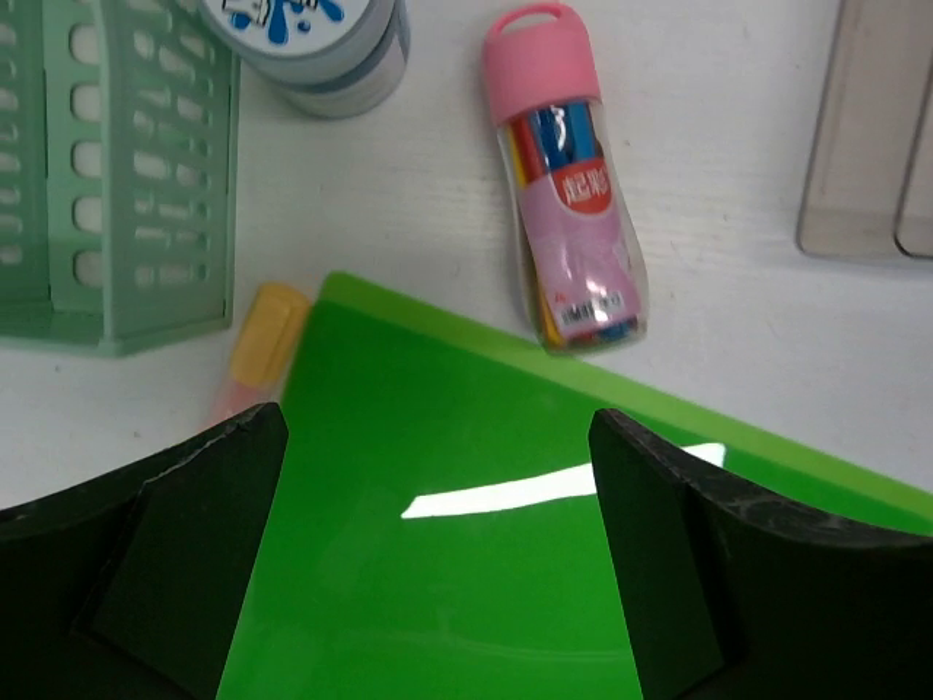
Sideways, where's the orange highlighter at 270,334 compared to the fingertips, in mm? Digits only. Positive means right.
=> -75
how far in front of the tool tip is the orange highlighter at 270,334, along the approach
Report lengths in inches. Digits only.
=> 3.2
